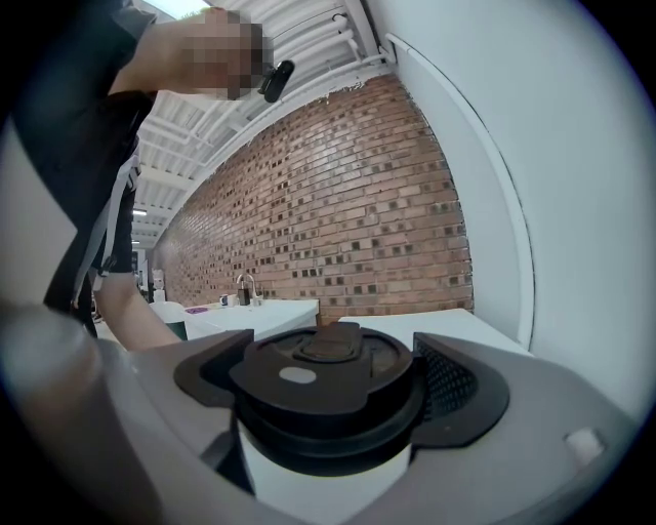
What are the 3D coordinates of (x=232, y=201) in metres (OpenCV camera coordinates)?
(-1.009, -0.576, 1.373)

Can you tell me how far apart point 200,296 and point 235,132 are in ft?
7.329

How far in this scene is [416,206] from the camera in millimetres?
715

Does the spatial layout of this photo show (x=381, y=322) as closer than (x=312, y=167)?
Yes

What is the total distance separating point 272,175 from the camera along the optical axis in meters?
1.141

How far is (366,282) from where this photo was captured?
81.4 cm

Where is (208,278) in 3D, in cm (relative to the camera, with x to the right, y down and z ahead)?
(-144.7, 23.8, 154.6)

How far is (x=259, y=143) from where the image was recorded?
126.0 centimetres

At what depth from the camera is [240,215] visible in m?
1.294

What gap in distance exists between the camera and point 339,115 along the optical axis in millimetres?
908

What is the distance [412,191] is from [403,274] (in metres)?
0.435

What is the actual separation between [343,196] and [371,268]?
0.445 metres

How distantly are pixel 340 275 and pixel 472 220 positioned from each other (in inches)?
27.88

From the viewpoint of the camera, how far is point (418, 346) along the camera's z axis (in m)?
0.091

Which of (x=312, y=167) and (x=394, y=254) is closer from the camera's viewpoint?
(x=394, y=254)

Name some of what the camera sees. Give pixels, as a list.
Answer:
- lid (329, 386)

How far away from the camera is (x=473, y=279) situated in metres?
0.593

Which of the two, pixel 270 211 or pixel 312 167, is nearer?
pixel 312 167
